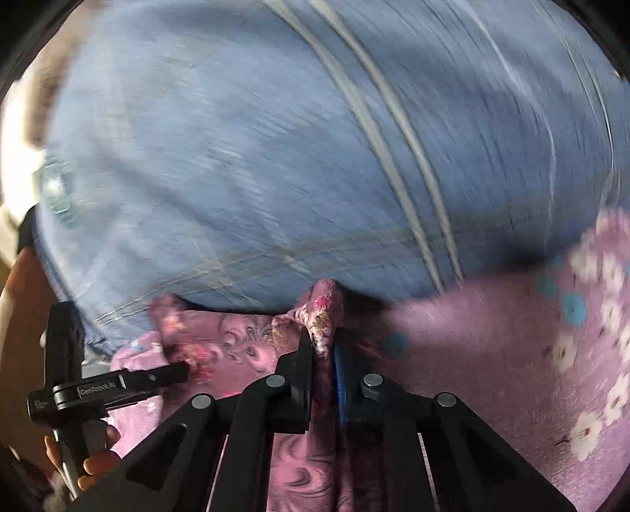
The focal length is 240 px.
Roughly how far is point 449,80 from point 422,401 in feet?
0.372

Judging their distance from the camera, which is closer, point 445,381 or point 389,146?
point 389,146

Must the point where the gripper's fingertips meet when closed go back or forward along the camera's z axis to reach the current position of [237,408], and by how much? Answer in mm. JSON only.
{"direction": "back", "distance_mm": 69}

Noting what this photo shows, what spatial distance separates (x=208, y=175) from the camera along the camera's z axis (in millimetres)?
109

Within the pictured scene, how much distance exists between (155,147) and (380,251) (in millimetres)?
142

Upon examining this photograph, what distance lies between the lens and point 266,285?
151mm

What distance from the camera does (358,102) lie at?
2.97 inches

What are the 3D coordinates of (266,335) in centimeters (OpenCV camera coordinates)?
(-3.7, 4.9, 16.6)

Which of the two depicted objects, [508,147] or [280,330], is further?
[280,330]

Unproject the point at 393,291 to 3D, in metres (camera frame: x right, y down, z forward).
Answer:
(0.044, 0.014, 0.137)

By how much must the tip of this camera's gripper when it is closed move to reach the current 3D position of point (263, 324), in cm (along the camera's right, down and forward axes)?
(-4.1, 0.5, 4.0)

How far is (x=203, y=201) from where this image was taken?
120 millimetres

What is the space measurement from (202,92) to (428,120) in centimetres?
10.1

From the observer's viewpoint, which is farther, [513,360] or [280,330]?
[280,330]

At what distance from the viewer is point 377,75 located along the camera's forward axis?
6.7 cm

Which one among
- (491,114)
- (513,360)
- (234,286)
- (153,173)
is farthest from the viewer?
(234,286)

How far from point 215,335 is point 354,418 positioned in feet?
0.517

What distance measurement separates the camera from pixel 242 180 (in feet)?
0.349

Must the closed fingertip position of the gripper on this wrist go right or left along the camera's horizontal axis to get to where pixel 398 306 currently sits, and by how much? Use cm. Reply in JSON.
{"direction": "right", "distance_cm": 5.0}

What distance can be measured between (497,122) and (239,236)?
0.138 m

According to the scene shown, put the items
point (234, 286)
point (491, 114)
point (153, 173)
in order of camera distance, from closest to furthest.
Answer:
point (491, 114), point (153, 173), point (234, 286)

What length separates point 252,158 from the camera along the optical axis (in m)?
0.098

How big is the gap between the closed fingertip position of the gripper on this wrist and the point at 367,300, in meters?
0.038

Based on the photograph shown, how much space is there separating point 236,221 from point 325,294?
6.1 centimetres

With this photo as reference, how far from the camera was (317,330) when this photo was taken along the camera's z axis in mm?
107

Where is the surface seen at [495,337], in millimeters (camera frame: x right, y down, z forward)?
(100, 40, 106)

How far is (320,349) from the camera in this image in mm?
104
